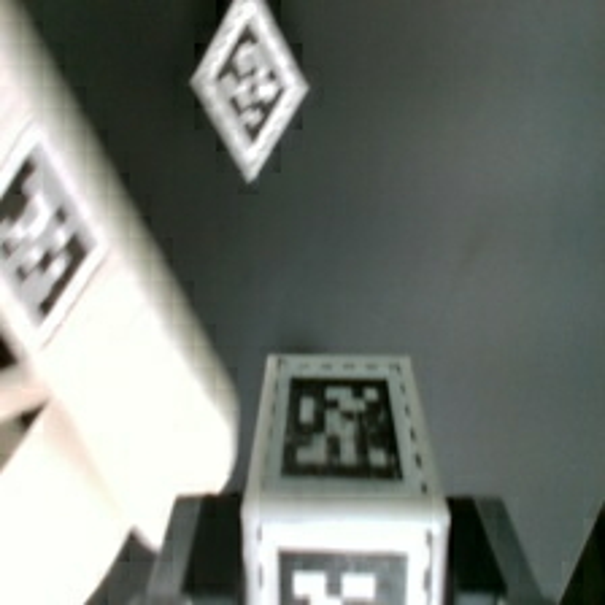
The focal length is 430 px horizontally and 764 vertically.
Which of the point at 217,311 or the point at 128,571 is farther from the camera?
the point at 128,571

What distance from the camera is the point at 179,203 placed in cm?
20.1

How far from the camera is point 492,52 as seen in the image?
199mm

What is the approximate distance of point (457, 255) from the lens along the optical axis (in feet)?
0.71

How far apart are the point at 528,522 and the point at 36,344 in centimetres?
25.0

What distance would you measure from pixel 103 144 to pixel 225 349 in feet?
0.25

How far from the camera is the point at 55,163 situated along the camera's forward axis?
10.7 centimetres

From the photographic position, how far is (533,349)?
22.8 centimetres

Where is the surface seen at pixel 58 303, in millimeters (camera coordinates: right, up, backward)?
(-66, -1, -113)

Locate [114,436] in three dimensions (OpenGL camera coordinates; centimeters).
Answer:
(-5.4, -2.2, -12.1)

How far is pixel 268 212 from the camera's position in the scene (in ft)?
0.67

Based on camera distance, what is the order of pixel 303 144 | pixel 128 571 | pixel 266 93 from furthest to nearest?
1. pixel 128 571
2. pixel 303 144
3. pixel 266 93

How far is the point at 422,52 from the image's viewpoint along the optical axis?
19.7 centimetres

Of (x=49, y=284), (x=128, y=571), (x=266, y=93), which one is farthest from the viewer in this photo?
(x=128, y=571)

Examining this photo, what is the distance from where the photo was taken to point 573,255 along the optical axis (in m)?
0.22

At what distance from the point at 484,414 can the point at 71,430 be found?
7.82 inches

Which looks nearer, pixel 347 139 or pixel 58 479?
pixel 58 479

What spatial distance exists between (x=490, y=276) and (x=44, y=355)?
19.5 cm

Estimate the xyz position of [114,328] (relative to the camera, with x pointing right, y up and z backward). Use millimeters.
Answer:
(-52, -5, -115)

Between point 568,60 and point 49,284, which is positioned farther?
point 568,60

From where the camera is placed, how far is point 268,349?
0.22 meters

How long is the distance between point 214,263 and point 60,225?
10.0 cm

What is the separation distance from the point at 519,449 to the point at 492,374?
1.30 inches
